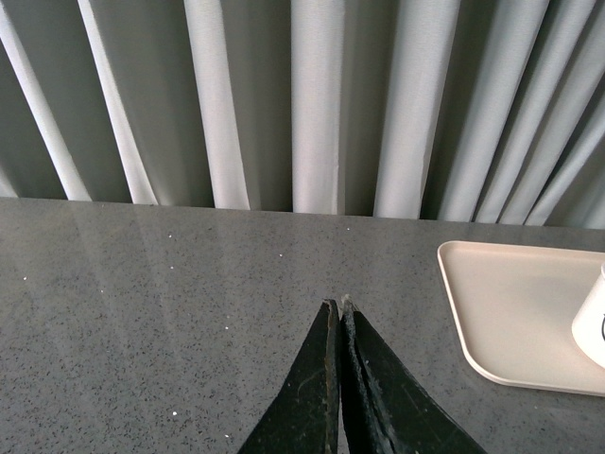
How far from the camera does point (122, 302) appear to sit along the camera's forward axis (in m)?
0.432

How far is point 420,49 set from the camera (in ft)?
1.478

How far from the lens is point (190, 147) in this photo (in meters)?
0.598

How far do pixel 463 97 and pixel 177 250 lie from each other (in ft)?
1.440

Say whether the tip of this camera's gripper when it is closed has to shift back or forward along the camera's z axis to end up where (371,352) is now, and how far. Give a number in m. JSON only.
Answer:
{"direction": "back", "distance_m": 0.025}

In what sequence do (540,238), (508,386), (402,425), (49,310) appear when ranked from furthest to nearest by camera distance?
(540,238), (49,310), (508,386), (402,425)

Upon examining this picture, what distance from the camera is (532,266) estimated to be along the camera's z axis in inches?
19.42

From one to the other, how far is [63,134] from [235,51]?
299 millimetres

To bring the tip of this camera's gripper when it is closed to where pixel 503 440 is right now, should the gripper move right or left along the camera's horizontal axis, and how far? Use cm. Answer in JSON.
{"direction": "right", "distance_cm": 15.5}

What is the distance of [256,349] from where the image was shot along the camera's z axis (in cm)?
37.6

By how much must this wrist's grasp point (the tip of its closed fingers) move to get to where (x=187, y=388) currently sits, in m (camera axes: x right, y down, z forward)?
(-0.112, 0.119, 0.237)

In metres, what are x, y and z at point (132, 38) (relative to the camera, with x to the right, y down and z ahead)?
(-0.213, -0.245, 0.471)

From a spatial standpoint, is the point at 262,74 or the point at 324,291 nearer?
the point at 324,291

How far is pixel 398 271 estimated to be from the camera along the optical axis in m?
0.481

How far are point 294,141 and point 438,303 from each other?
0.295 meters

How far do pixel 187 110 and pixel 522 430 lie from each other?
0.557m

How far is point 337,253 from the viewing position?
51.7 cm

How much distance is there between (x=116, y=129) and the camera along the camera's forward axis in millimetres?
539

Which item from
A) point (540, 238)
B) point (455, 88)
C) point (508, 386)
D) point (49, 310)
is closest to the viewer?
point (508, 386)

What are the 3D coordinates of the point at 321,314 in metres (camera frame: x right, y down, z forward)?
(0.005, 0.020, 0.091)

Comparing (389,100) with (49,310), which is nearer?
(49,310)

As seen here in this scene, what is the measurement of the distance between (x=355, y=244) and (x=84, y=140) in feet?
1.467

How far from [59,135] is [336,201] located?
16.80 inches

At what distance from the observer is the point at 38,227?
1.863 ft

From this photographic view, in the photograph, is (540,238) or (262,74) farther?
(540,238)

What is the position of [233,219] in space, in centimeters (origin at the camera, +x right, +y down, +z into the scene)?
(-10.7, -2.0, 58.8)

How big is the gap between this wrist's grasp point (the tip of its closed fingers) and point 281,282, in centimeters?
36.5
